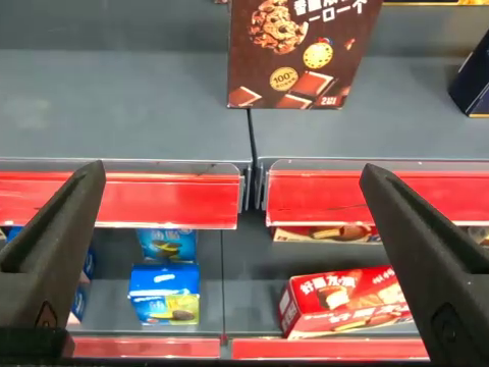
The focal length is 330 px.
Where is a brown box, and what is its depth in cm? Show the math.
Position in the image: (305, 51)
Edges: (229, 54), (362, 54)
Apparent size = 362 - 229 = 133 px
Real size ≈ 8.6 cm
Distance from the camera = focal length * real size / apparent size = 330 * 8.6 / 133 = 21.3 cm
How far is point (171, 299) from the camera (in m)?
0.456
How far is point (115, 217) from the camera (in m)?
0.228
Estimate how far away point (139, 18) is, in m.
0.353
